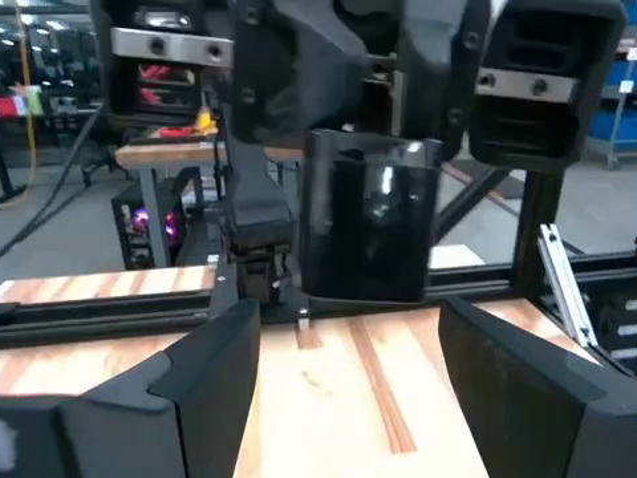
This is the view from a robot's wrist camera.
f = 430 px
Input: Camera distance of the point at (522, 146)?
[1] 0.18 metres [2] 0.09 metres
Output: 1
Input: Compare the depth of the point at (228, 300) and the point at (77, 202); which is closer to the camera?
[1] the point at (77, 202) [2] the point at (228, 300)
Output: 2
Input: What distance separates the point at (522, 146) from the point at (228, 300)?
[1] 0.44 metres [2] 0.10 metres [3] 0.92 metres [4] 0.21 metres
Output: 1
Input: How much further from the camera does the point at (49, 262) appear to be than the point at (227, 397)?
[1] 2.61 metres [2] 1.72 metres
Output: 1
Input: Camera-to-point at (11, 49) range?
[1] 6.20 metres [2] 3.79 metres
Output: 2
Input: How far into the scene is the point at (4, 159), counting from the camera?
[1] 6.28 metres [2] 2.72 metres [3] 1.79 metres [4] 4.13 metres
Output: 4
